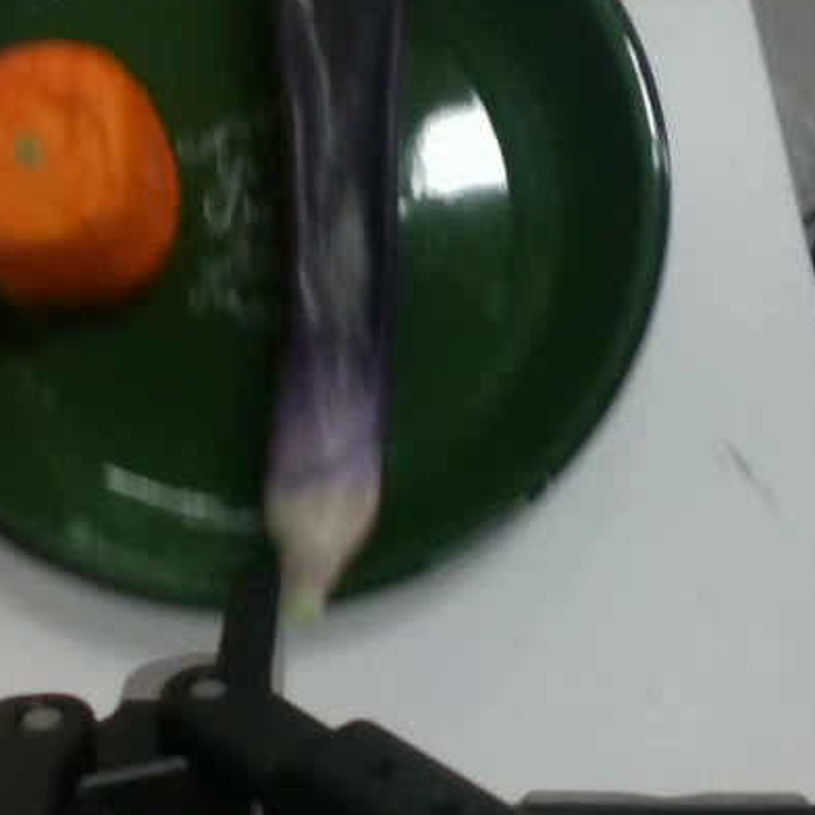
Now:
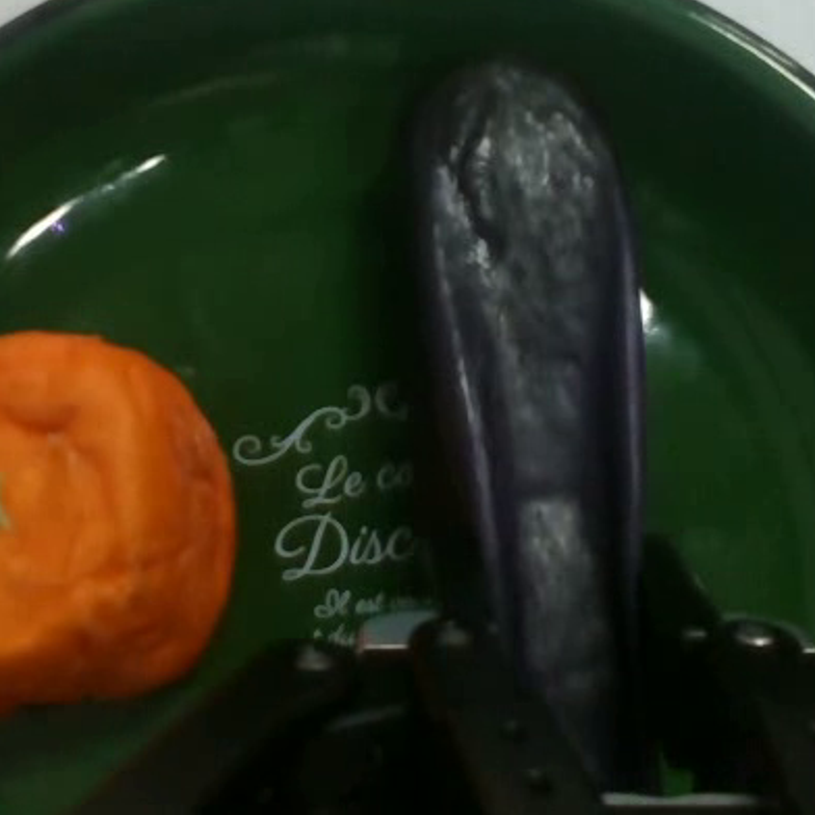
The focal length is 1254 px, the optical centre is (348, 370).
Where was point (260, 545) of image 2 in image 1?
[194, 206]
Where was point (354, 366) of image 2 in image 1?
[255, 94]
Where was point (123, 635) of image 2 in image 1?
[113, 231]
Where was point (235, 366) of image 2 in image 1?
[177, 93]
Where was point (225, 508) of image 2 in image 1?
[172, 174]
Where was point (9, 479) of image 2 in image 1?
[44, 134]
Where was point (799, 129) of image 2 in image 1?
out of view
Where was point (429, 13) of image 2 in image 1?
out of view
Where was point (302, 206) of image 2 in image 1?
out of view
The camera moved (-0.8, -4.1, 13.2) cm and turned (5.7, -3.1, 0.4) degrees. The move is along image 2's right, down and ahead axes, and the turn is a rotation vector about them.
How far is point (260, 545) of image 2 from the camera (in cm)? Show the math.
Same point in image 1: (194, 206)
Lens distortion: small
With the camera's turn undone = (194, 206) rotated by (-5.7, 3.1, -0.4) degrees = (263, 333)
Disparity in y = 333 - 545 = -212 px
Pixels from centre = 333 - 370 = -37 px
Depth = (focal length · move down - pixels from centre · move ahead) / disparity = (1254 · (-4.1) - (-37) · 13.2) / (-212) = (-5141.4 - (-488.4)) / (-212) = -4653 / (-212) = 21.9 cm
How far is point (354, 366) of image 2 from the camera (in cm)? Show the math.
Same point in image 1: (255, 94)
Lens distortion: small
With the camera's turn undone = (255, 94) rotated by (-5.7, 3.1, -0.4) degrees = (323, 223)
Disparity in y = 223 - 366 = -143 px
Pixels from centre = 223 - 370 = -147 px
Depth = (focal length · move down - pixels from centre · move ahead) / disparity = (1254 · (-4.1) - (-147) · 13.2) / (-143) = (-5141.4 - (-1940.4)) / (-143) = -3201 / (-143) = 22.4 cm
